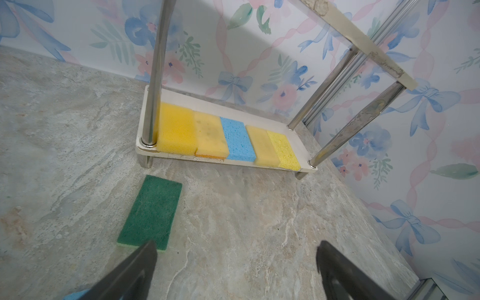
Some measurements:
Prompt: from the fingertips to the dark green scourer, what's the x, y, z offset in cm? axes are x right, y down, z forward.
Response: (-14.1, 5.2, 18.1)

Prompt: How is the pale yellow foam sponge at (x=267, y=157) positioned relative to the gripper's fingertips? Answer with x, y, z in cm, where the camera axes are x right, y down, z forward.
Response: (7.7, -4.2, 31.6)

